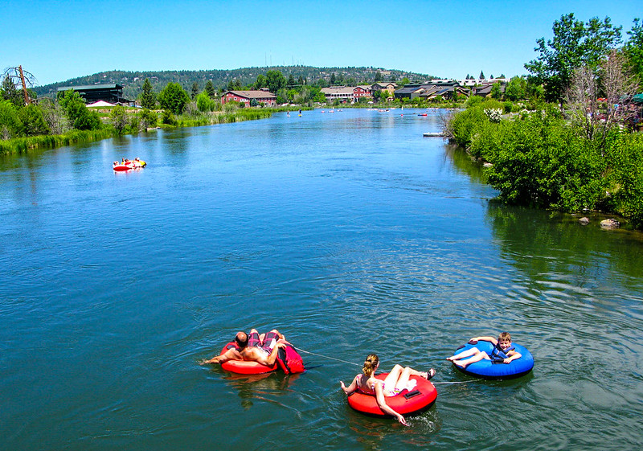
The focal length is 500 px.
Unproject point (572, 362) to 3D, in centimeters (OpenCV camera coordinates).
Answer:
(641, 349, 1277)

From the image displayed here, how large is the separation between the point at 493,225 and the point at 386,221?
5342 millimetres

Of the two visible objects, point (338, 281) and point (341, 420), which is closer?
point (341, 420)

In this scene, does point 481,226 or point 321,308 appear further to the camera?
point 481,226

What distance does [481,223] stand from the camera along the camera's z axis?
25359 mm

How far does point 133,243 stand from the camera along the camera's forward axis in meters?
23.3

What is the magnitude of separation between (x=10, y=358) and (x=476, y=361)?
41.0ft

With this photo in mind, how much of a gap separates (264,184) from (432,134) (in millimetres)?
38844

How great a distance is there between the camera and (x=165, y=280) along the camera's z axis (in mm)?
18672

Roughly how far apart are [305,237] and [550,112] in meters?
17.5

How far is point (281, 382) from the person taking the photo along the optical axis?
12.4 metres

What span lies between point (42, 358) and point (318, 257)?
10.5 m

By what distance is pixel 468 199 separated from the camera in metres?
30.9

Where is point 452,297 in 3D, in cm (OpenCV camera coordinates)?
(434, 239, 1650)

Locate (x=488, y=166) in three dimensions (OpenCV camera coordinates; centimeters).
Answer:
(1312, -468, 3934)

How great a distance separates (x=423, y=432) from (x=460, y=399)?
1459 mm

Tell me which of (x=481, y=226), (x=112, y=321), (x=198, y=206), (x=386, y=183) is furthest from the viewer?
(x=386, y=183)

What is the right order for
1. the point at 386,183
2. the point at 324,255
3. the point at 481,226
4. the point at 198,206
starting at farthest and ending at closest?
the point at 386,183 > the point at 198,206 > the point at 481,226 > the point at 324,255

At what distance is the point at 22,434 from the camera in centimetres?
1098

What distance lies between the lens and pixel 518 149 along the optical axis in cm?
2759

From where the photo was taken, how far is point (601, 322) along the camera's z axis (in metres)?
14.8

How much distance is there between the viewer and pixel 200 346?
46.3 ft
